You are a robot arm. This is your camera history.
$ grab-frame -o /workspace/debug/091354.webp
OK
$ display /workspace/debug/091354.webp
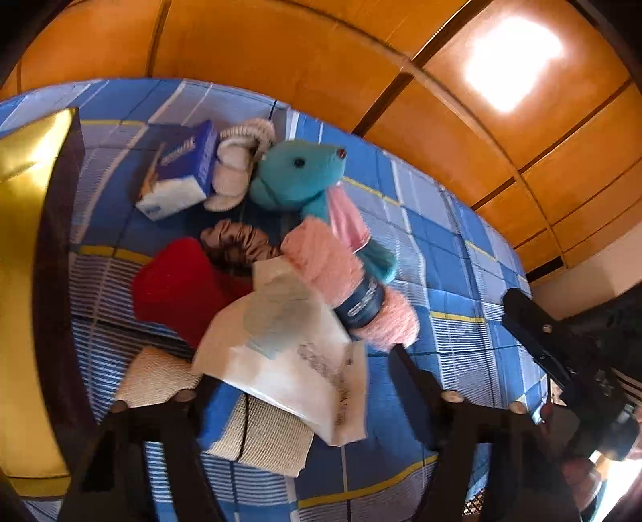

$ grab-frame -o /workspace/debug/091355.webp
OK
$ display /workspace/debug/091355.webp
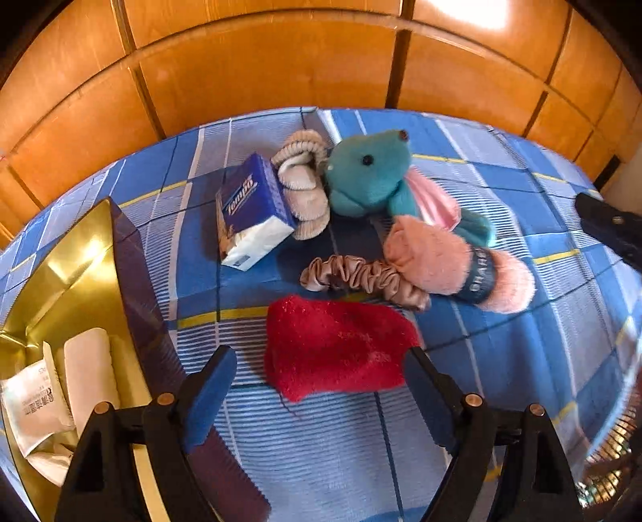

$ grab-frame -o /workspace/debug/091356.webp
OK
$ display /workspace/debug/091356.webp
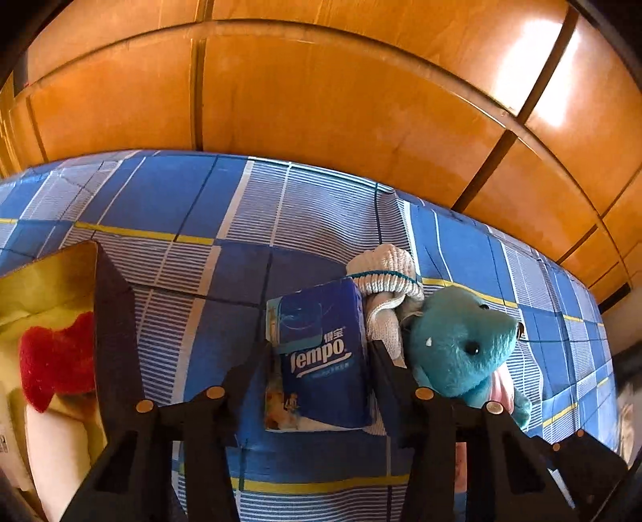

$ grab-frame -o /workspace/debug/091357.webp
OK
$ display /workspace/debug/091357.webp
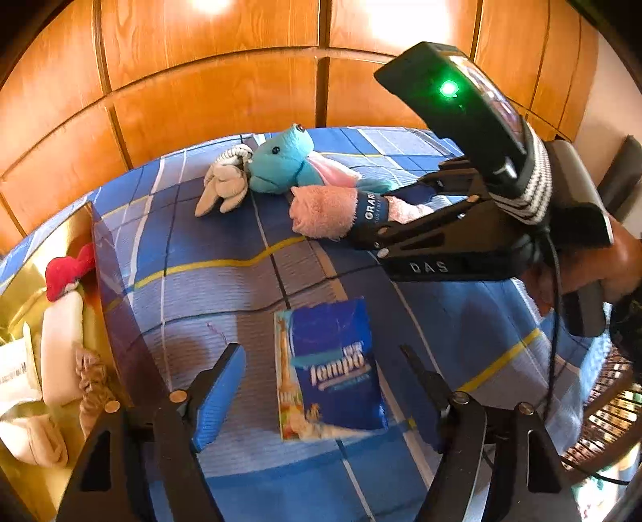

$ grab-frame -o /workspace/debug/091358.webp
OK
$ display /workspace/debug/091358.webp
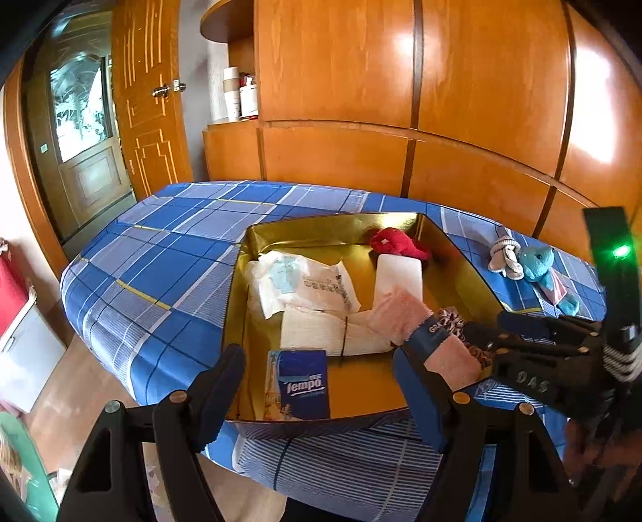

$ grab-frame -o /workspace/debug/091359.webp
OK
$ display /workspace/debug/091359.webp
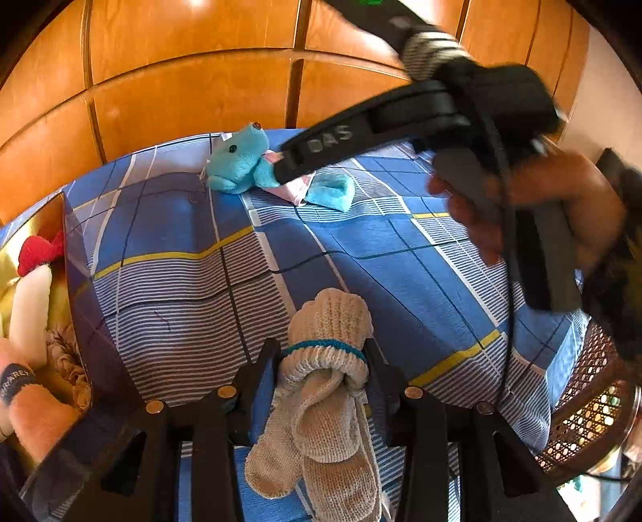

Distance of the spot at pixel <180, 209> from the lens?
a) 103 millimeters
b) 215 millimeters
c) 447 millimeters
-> b)
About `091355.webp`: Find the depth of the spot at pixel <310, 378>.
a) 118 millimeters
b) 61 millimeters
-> a)
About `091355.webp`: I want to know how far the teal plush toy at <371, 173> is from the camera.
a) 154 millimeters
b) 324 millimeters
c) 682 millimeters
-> a)
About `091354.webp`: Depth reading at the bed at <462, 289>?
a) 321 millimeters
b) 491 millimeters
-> a)
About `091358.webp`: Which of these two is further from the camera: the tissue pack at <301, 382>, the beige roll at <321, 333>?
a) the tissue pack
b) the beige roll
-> b)
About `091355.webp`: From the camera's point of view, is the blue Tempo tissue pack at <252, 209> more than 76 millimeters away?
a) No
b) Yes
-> b)
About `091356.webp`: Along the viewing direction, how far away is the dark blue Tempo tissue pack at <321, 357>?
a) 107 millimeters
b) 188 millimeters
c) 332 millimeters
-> a)
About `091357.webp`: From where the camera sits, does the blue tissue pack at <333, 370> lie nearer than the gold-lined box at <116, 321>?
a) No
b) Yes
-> b)
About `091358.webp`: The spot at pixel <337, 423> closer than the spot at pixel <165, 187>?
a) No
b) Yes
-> b)
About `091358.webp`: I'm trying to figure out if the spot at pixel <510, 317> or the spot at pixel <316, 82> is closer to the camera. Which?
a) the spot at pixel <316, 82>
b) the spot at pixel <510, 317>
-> b)
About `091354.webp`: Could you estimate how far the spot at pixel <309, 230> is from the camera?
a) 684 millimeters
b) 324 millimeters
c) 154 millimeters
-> c)
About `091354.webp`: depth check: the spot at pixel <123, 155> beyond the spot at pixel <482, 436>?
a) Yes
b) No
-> a)
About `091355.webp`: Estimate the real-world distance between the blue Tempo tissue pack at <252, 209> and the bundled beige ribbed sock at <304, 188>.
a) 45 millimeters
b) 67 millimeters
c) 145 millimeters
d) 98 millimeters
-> a)
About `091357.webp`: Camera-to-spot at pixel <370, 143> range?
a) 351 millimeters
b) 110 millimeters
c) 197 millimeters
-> a)
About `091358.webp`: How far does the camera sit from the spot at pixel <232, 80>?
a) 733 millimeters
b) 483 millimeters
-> a)
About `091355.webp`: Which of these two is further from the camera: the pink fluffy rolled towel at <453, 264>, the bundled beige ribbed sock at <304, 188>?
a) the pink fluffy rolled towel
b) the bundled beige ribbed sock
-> b)
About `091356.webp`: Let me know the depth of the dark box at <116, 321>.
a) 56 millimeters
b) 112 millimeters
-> b)
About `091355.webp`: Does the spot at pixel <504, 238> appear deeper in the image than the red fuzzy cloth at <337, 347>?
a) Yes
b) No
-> a)
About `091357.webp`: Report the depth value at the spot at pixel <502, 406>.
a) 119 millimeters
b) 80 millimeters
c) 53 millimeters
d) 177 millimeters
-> a)
